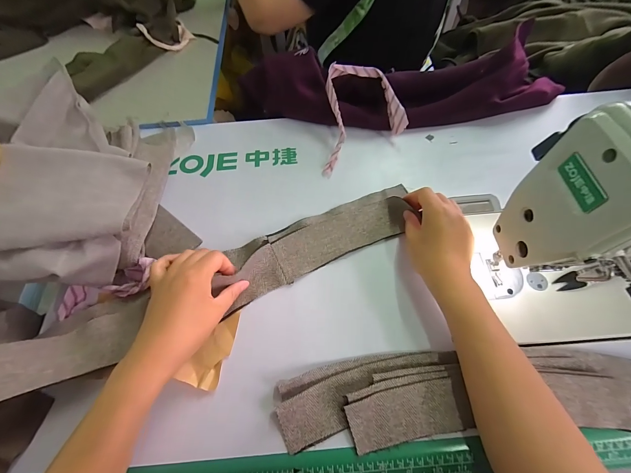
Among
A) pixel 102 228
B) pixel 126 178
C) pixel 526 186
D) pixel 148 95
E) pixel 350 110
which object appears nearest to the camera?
pixel 526 186

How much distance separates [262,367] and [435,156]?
409mm

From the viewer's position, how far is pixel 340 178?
1.451 ft

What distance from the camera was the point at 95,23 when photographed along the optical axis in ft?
2.183

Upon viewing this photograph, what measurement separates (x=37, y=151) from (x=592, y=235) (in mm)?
583

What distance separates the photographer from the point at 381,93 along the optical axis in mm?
465

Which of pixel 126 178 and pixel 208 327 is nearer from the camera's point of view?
pixel 208 327

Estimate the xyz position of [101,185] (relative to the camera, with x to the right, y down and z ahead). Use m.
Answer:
(-0.273, -0.065, 0.357)

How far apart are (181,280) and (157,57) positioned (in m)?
0.551

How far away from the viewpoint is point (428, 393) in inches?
11.48

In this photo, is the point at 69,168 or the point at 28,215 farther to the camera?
the point at 69,168

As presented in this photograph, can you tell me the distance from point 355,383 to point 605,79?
733mm

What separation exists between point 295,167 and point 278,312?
23.7 centimetres

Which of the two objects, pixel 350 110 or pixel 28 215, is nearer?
pixel 28 215

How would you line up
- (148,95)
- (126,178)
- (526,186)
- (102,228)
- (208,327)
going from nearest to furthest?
(526,186) < (208,327) < (102,228) < (126,178) < (148,95)

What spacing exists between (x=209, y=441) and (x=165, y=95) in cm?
57.1

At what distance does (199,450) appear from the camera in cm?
27.8

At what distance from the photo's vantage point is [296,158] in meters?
0.465

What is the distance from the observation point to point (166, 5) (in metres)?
0.595

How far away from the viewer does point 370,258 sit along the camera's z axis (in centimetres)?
37.5

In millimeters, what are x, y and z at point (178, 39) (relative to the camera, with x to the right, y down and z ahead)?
(-311, -449, 636)

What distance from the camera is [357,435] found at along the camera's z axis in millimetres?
283

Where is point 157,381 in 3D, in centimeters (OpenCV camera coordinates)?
(-14.1, 12.9, 24.8)
